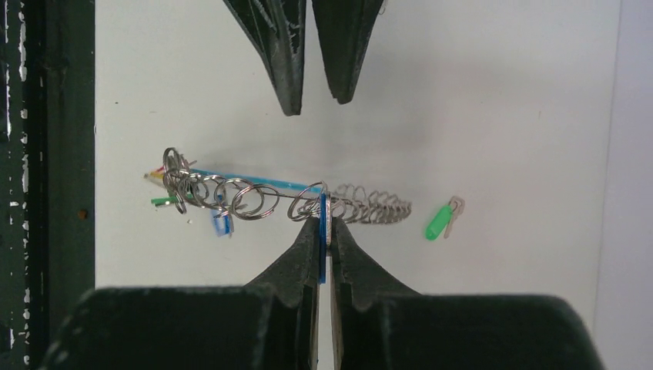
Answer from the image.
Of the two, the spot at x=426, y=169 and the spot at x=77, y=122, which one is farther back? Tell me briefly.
The spot at x=426, y=169 sits farther back.

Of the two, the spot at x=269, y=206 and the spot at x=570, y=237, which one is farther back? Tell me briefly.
The spot at x=570, y=237 sits farther back.

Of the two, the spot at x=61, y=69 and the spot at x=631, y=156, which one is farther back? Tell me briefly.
The spot at x=631, y=156 sits farther back.

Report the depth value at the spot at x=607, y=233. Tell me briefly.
Roughly 53.7 centimeters from the viewpoint.

